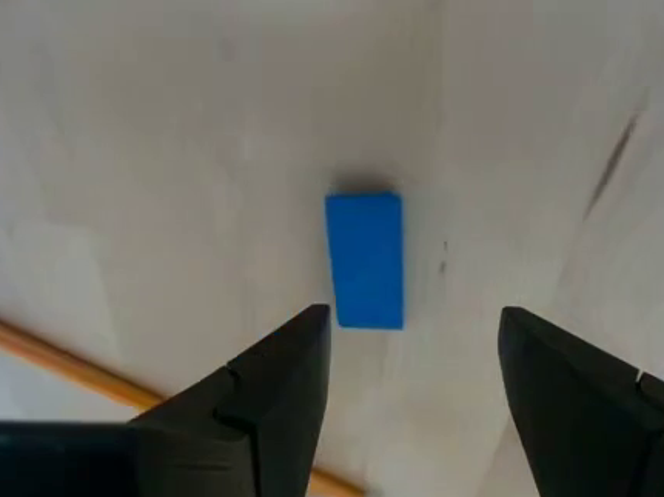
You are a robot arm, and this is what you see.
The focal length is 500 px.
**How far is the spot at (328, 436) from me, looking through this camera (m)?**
~0.186m

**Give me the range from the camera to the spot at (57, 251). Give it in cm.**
~15.8cm

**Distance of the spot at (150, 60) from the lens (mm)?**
~127mm

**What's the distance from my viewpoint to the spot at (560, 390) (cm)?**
~7.5cm

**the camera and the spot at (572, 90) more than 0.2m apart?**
nope

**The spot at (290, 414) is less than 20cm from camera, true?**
yep

